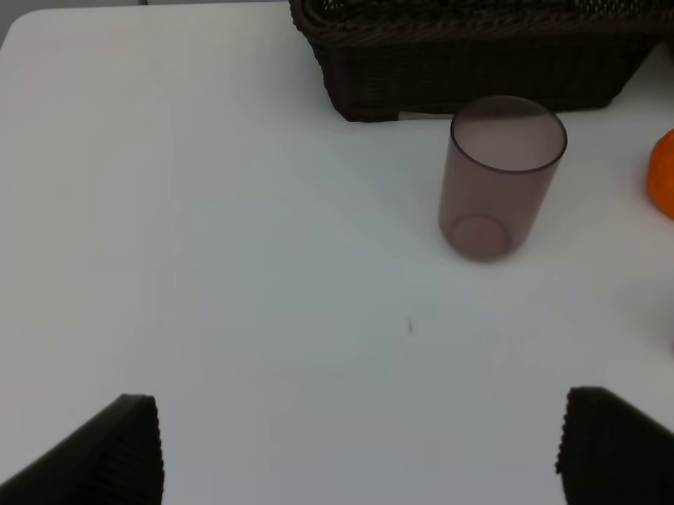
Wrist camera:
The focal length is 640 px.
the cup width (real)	7 centimeters
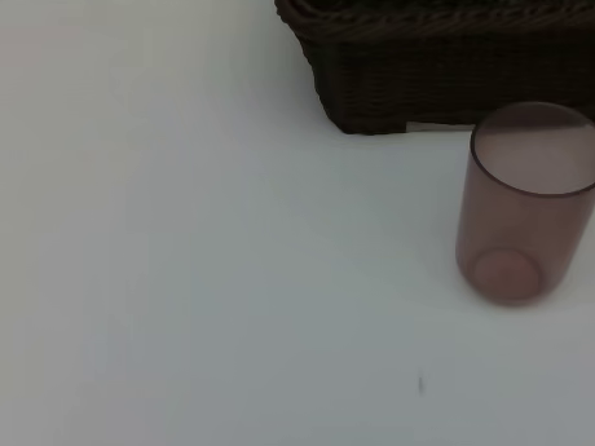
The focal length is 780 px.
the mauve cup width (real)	6 centimeters
